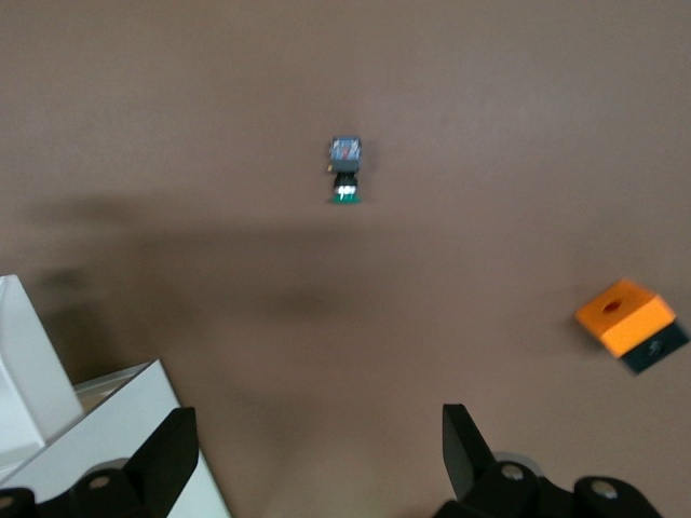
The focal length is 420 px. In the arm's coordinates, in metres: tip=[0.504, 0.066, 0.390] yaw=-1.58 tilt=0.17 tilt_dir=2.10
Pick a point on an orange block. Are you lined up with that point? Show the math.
Orange block: pixel (624, 315)
Going straight down, the gripper lands at: (381, 244)
Gap right in the image: about 0.275 m
Gap up in the image: about -0.068 m
Image right, in the arm's axes = (cos(yaw), sin(yaw)) = (cos(-1.58), sin(-1.58)) = (-0.009, -1.000)
Image up, in the arm's axes = (-sin(yaw), cos(yaw)) = (1.000, -0.009)
Move = gap right * image right + gap up * image up = 0.275 * (-0.009, -1.000) + (-0.068) * (1.000, -0.009) = (-0.070, -0.274) m
Target = tip + move = (0.504, 0.066) + (-0.070, -0.274) = (0.434, -0.208) m
Length of the move = sqrt((-0.070)^2 + (-0.274)^2) = 0.283 m
Lined up (within 0.02 m)? 0.283 >= 0.02, so no
